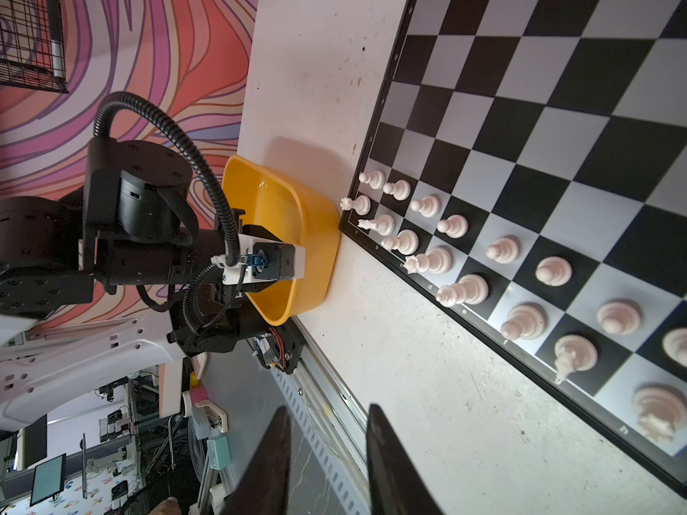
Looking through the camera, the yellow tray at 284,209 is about 43.4cm away.
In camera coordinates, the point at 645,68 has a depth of 15.1cm.
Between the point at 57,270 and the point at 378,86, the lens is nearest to the point at 57,270.
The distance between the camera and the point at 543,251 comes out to 18.5cm.
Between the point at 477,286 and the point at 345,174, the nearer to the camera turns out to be the point at 477,286.
